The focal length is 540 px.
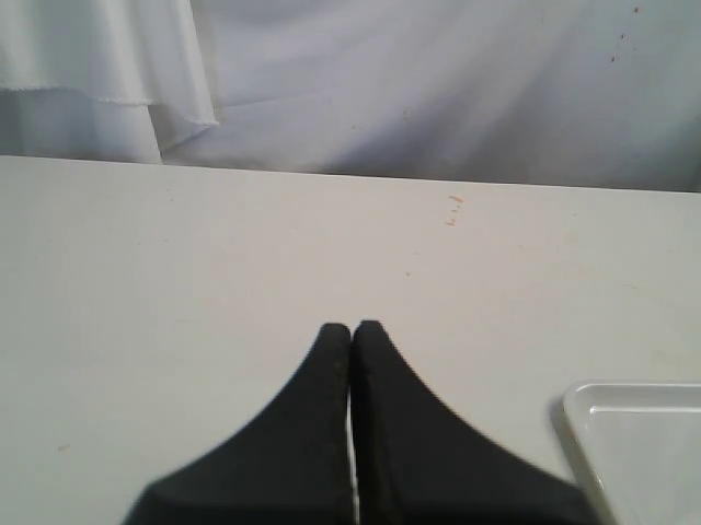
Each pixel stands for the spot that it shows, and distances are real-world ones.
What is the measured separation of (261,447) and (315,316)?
14.75 inches

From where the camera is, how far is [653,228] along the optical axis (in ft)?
1.975

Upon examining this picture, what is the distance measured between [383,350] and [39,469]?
0.300 meters

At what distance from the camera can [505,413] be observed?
0.360m

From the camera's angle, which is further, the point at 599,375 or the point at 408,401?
the point at 599,375

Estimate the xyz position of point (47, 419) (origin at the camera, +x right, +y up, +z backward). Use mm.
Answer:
(-192, -116, -348)

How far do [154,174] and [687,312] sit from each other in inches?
23.78

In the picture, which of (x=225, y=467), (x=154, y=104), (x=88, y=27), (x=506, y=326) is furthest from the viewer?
(x=154, y=104)

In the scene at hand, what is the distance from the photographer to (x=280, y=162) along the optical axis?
33.75 inches

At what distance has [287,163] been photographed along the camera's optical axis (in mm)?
857

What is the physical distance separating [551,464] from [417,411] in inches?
11.40

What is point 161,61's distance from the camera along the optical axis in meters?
0.764

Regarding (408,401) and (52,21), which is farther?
(52,21)

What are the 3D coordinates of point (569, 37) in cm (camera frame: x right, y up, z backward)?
(30.1, 27.4, -74.3)

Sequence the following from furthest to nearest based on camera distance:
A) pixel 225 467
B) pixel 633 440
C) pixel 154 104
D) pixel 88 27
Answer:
1. pixel 154 104
2. pixel 88 27
3. pixel 633 440
4. pixel 225 467

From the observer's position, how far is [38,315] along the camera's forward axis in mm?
439

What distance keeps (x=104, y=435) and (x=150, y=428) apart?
0.089 feet

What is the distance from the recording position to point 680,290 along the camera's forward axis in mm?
492

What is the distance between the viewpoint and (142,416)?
0.352 meters

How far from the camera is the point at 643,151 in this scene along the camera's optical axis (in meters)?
0.808

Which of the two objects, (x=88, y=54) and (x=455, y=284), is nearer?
(x=455, y=284)

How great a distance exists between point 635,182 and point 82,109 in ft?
2.708

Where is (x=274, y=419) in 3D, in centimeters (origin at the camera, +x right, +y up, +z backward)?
(-1.1, -2.7, -8.0)
